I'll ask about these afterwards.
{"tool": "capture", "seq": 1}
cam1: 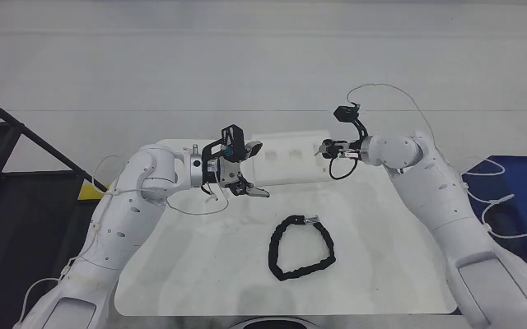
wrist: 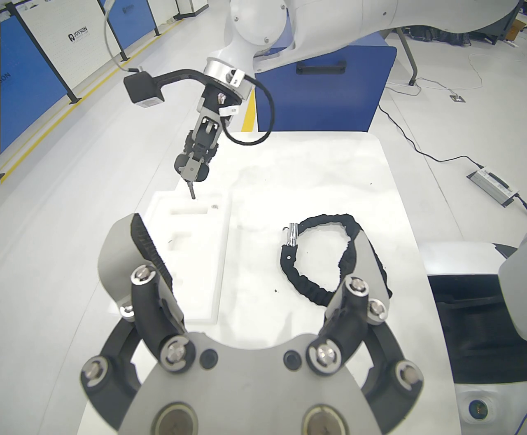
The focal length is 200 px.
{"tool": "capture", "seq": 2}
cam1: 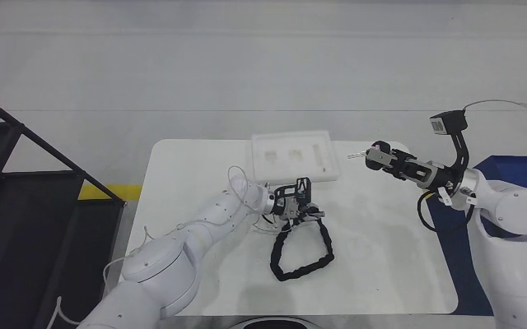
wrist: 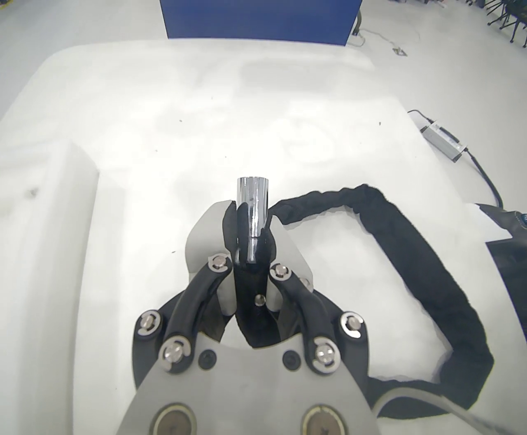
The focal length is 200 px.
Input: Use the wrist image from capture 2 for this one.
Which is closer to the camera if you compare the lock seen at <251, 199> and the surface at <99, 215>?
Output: The lock seen at <251, 199>.
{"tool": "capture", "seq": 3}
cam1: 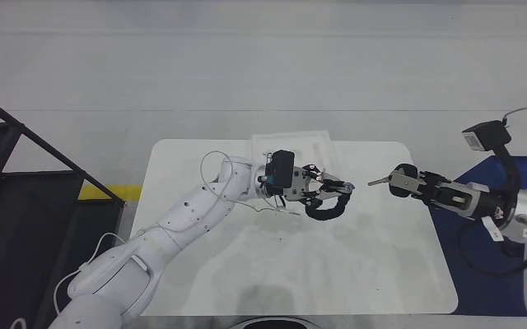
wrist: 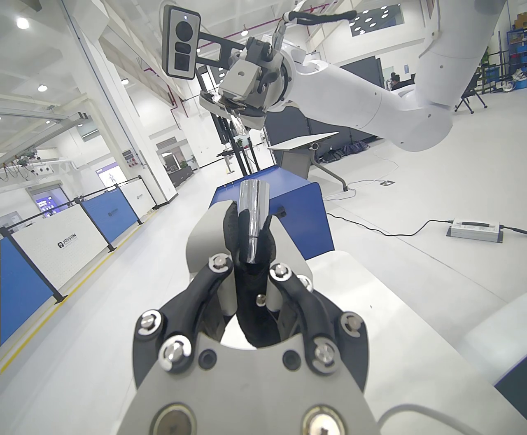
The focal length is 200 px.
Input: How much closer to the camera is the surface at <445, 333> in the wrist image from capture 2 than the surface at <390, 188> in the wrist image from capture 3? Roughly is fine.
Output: 2.00 metres.
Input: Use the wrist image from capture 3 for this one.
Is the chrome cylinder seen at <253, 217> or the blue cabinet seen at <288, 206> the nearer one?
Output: The chrome cylinder.
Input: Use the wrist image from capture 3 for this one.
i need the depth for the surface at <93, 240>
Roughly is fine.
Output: 3.50 metres.
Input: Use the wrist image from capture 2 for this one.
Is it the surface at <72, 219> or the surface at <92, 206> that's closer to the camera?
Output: The surface at <72, 219>.
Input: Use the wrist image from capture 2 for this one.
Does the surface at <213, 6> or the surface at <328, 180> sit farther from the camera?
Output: The surface at <213, 6>.
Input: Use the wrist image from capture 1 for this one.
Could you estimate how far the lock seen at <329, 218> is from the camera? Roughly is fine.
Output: 0.44 metres.
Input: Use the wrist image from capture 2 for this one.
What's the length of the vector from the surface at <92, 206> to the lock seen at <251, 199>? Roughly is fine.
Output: 0.17 metres.
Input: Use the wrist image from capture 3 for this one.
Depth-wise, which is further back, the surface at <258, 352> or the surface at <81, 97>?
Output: The surface at <81, 97>.
